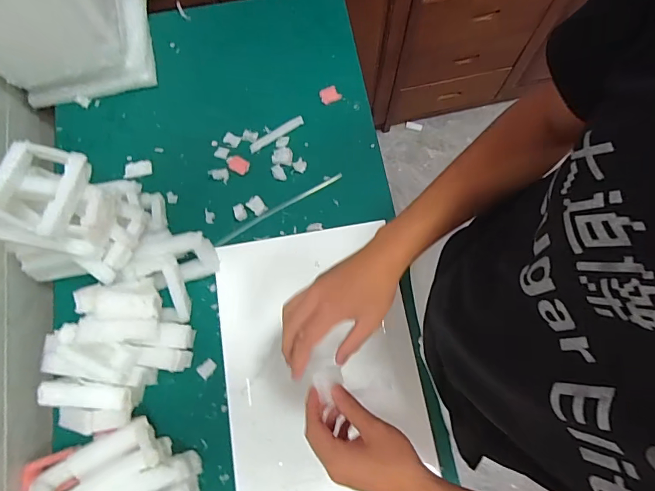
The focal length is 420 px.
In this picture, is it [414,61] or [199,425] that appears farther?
[414,61]

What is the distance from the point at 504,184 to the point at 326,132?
0.434 m

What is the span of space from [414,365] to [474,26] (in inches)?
37.66

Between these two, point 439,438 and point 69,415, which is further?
point 439,438

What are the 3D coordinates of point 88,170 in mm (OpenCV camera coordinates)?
(-292, -92, 514)

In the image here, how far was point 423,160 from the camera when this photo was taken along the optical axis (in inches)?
59.89

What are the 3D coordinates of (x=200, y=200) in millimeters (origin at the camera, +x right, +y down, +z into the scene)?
(-221, -79, 731)

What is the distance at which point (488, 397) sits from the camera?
356 millimetres

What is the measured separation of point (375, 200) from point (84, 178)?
438 mm

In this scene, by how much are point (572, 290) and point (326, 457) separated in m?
0.272

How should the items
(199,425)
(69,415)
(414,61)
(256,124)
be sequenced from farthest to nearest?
(414,61) → (256,124) → (199,425) → (69,415)

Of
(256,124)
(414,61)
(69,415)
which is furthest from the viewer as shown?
(414,61)

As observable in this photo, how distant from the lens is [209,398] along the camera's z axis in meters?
0.649

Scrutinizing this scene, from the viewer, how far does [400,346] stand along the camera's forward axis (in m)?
0.691

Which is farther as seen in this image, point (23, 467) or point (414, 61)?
point (414, 61)

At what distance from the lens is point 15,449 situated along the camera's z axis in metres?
0.594

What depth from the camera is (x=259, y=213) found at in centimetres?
72.6

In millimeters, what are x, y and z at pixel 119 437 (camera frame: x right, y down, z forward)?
(-282, 261, 571)

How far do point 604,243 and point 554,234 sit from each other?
0.042 metres

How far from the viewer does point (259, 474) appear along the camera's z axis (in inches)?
24.60

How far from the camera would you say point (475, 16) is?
3.651ft

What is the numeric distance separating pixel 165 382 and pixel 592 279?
1.978 feet

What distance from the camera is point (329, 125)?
777 mm
